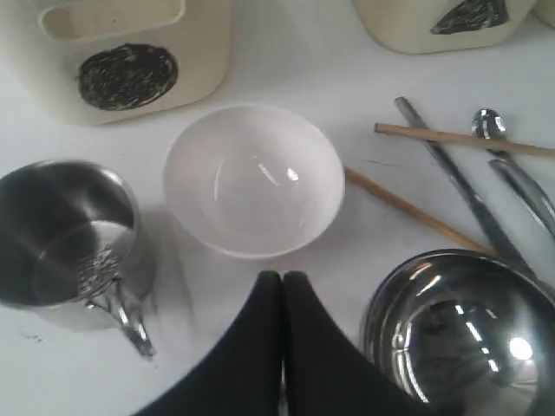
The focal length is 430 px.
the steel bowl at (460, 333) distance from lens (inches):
9.5
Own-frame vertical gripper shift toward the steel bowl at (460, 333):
down
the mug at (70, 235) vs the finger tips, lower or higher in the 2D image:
higher
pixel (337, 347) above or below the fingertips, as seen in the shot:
below
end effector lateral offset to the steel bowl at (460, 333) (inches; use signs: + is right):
+4.0
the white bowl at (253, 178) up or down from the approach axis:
down
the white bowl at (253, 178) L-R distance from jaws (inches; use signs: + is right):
-0.8
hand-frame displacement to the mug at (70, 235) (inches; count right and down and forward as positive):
-5.4, +2.2, +6.1
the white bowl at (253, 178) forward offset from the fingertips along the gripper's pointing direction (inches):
8.3
